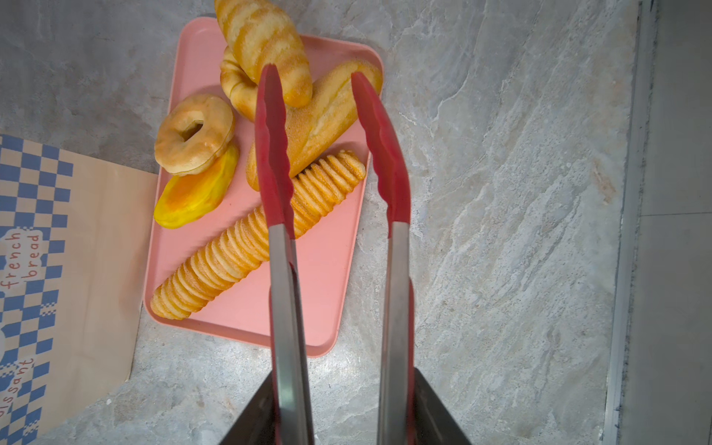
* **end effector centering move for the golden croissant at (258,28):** left 8 centimetres, up 15 centimetres
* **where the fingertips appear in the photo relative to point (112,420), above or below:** above
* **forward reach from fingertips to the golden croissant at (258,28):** 22 centimetres
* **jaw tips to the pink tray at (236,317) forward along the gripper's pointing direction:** 20 centimetres
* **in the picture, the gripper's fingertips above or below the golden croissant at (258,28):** below
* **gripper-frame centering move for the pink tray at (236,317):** left 15 centimetres, down 16 centimetres
